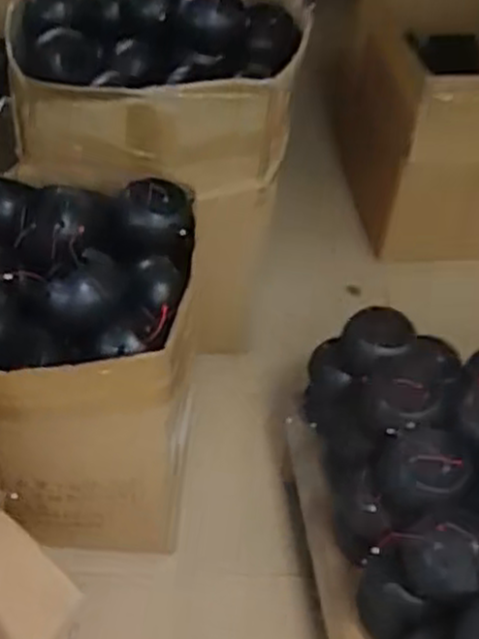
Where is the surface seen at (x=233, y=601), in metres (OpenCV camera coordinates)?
(-0.013, 0.538, 1.469)

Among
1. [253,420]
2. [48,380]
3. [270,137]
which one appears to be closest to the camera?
[48,380]

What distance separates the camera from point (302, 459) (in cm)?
138.6

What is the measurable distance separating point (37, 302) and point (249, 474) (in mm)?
695

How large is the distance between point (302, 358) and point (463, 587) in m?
0.693

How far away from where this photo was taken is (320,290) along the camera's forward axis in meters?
1.970

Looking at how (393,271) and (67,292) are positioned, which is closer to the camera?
(67,292)

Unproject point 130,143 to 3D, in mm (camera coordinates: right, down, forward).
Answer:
(-194, -311, 1374)

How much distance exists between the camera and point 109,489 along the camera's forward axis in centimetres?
125.8

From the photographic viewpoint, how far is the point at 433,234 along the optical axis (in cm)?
202.2

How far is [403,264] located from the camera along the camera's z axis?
81.51 inches

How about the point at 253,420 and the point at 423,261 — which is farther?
the point at 423,261

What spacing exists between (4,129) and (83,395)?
2.747 feet

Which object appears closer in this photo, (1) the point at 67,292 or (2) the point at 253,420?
(1) the point at 67,292

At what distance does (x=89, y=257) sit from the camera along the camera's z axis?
1077 mm

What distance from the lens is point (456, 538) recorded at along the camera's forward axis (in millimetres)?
1091

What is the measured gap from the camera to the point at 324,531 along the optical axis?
4.207ft

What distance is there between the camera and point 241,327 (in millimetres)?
1757

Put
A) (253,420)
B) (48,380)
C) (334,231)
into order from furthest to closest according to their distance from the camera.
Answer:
(334,231) > (253,420) > (48,380)

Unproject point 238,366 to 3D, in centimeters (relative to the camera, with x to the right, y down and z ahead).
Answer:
(-0.5, 10.5, 174.3)

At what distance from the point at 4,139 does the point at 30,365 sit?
74.8 cm

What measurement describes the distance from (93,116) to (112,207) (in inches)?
7.81

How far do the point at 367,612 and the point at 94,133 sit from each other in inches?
36.15
